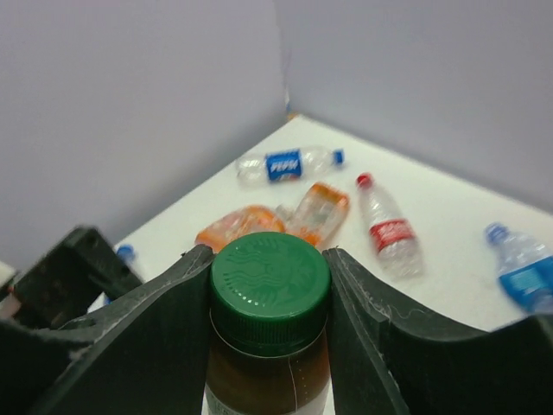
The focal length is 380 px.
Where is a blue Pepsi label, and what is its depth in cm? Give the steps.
Position in the image: (282, 162)
Opposite edges: (267, 168), (300, 163)
Apparent span = sqrt((300 - 267)^2 + (168 - 163)^2) = 33 px
True span: about 7.2 cm
Distance from the camera = focal length * true span / apparent span = 380 * 7.2 / 33 = 82.9 cm
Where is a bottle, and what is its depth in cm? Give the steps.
Position in the image: (394, 239)
Opposite edges: (368, 233), (404, 218)
Apparent span = sqrt((404 - 368)^2 + (233 - 218)^2) = 39 px
True span: about 6.8 cm
Distance from the camera = focal length * true span / apparent span = 380 * 6.8 / 39 = 66.3 cm
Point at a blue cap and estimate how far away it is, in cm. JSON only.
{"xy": [496, 231], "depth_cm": 62.5}
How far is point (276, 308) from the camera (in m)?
0.10
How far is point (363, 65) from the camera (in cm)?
78.1
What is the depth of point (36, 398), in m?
0.04
